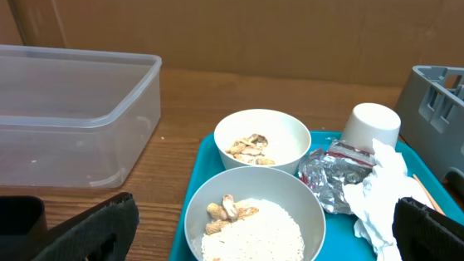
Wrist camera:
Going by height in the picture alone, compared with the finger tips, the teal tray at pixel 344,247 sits lower.
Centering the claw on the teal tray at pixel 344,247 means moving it 7.6cm right and 16.1cm down.
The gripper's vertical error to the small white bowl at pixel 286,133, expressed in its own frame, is 12.1cm down.
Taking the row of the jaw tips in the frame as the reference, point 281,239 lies below it.
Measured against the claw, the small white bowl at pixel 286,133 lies right.
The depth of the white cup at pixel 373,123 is 31.2cm.
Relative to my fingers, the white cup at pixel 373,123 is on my right.
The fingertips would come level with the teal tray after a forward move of 10.6cm.
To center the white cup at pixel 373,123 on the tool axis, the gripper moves 12.5cm right and 7.7cm down.
